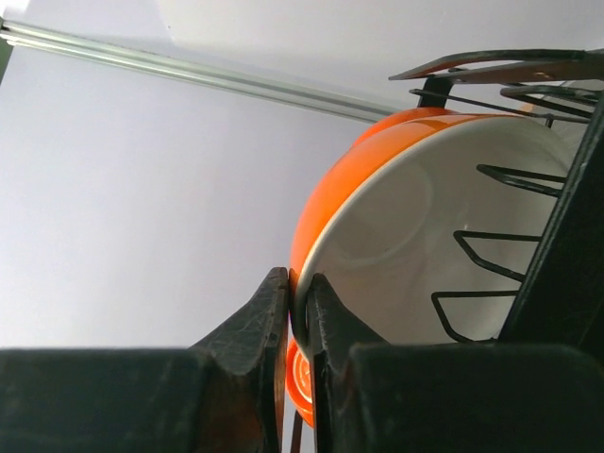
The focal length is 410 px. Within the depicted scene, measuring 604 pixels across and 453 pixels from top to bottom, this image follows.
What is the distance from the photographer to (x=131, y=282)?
2.427ft

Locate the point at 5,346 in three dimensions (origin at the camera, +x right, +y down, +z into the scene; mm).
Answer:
(-526, 214, 720)

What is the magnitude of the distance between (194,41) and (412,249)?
0.653 m

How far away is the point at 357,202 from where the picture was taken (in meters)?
0.119

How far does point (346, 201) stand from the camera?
4.71 inches

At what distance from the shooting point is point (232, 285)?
75.0 cm

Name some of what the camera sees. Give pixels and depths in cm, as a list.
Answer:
- orange bowl (401, 217): 16.9 cm

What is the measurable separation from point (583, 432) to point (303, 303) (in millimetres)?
97

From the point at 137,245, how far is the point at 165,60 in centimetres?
34.9

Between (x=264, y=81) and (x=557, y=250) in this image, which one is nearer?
(x=557, y=250)

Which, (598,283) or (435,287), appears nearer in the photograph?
(598,283)

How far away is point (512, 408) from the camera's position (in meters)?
0.031

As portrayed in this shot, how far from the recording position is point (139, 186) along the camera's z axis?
2.490 feet

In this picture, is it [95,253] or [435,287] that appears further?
[95,253]

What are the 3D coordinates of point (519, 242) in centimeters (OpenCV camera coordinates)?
(9.2, 0.7, 17.1)

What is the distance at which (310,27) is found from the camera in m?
0.585

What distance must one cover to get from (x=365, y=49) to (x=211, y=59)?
29.7 cm

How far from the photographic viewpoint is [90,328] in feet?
2.390
